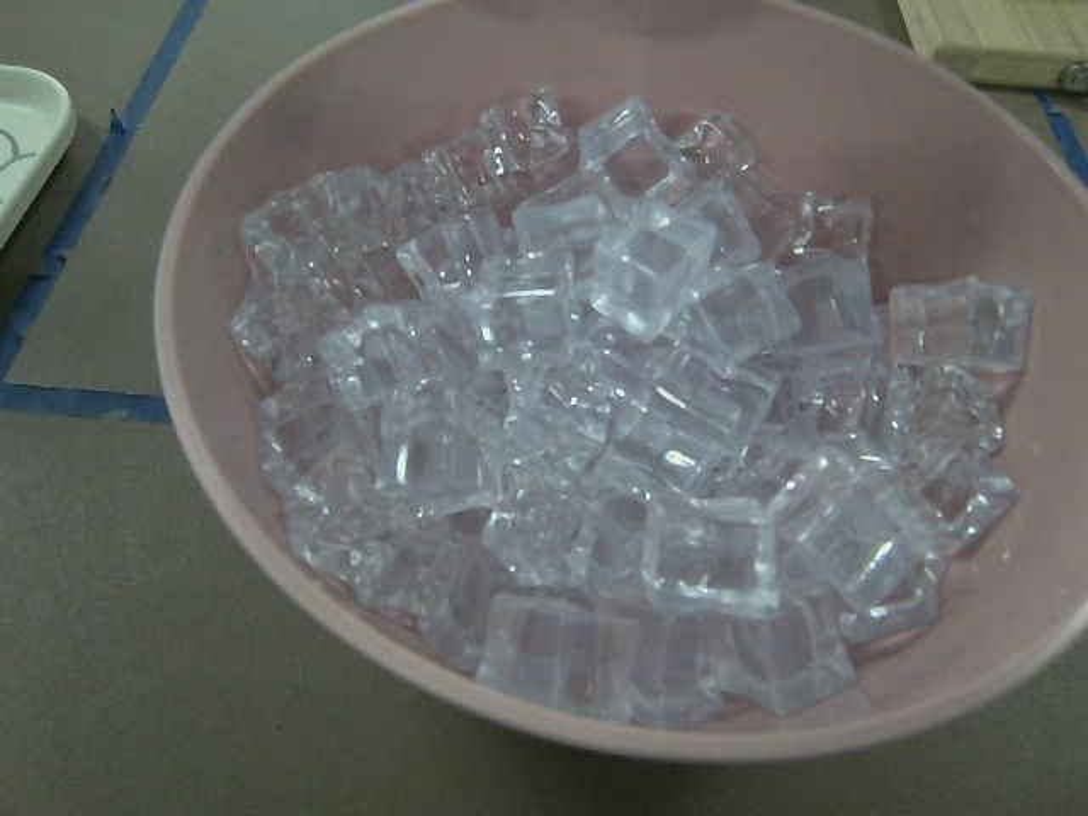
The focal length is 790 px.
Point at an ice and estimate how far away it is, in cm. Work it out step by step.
Pixel: (561, 655)
Edge pixels: (486, 638), (630, 669)
Apparent span = √((630 − 486)² + (669 − 638)²) = 147 px
Physical span ≈ 2.8 cm
Depth = focal length × physical span / apparent span = 790 × 2.8 / 147 = 15.0 cm
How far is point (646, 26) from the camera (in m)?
0.23
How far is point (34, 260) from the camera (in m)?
0.28
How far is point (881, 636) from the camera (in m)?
0.16
